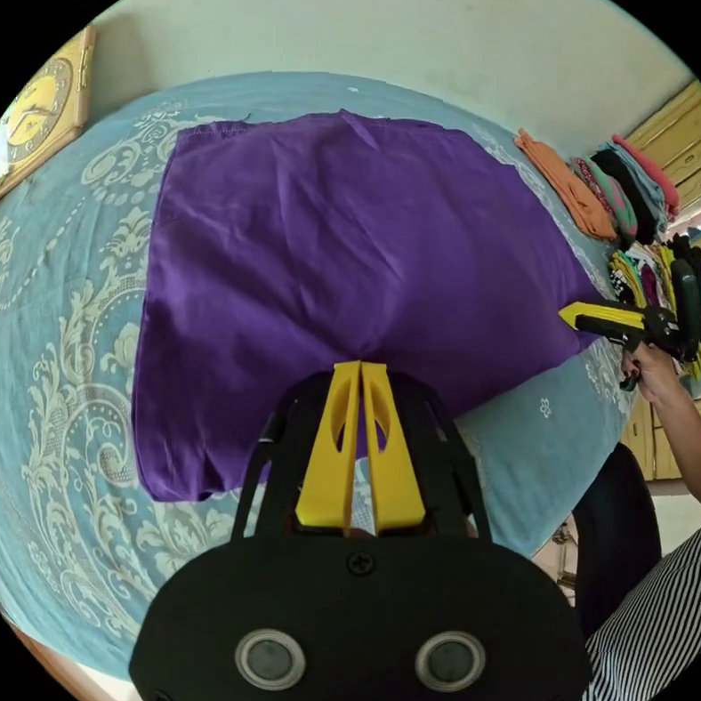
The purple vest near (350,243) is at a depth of 0.300 m.
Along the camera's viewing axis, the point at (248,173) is 0.290 m out.
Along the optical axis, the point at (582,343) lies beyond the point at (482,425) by 0.077 m.
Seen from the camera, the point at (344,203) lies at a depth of 0.318 m.
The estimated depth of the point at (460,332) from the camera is 0.299 m.
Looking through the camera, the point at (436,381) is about 0.272 m away.
